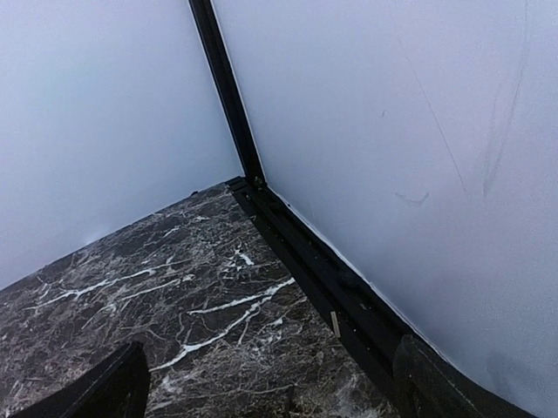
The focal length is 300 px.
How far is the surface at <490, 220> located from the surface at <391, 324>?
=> 0.153 m
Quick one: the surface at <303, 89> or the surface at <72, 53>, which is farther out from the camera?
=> the surface at <72, 53>
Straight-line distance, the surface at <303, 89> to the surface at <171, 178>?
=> 0.343 m
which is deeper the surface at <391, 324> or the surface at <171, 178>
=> the surface at <171, 178>
